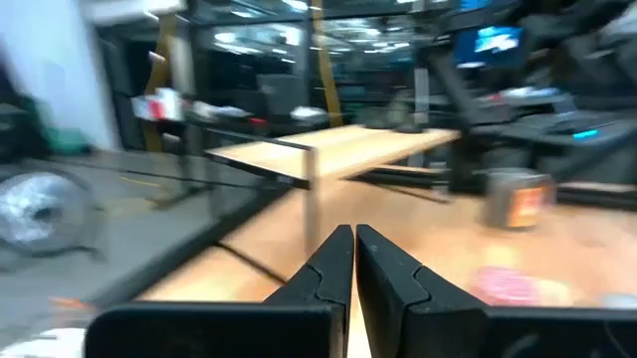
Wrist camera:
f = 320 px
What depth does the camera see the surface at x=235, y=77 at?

Looks like 326.5 centimeters.

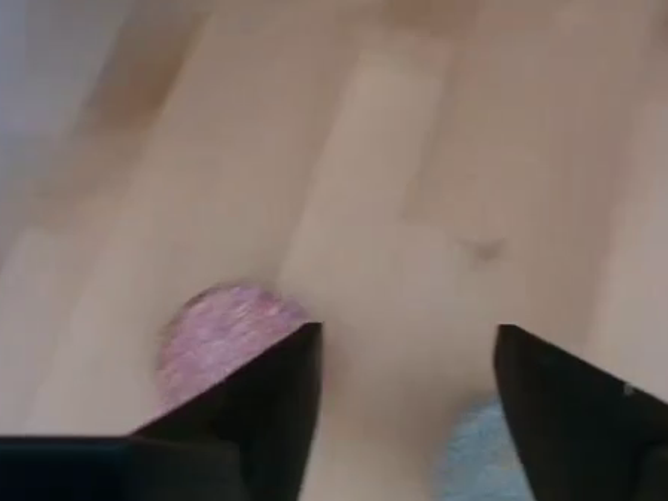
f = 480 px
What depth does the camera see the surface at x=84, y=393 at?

Looks like 23.0 centimeters.

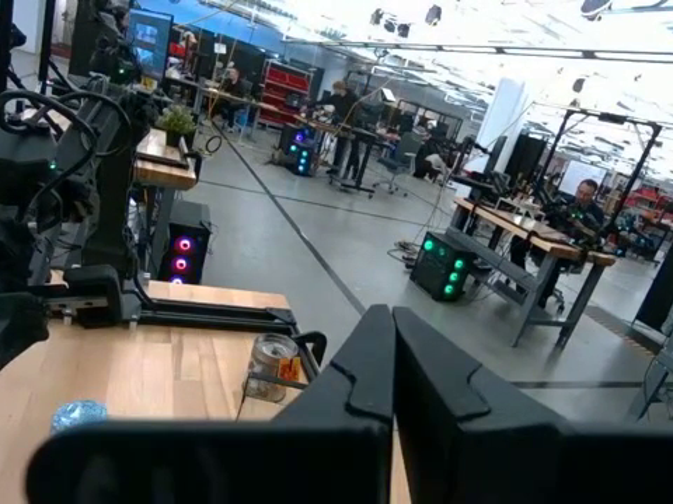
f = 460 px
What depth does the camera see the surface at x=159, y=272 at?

Looks like 247.7 centimeters.

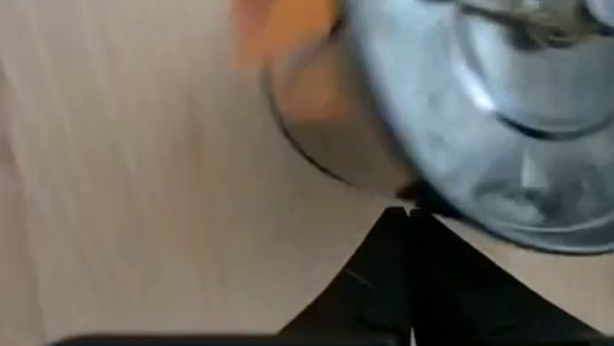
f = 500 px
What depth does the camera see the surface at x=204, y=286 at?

Looks like 14.9 centimeters.

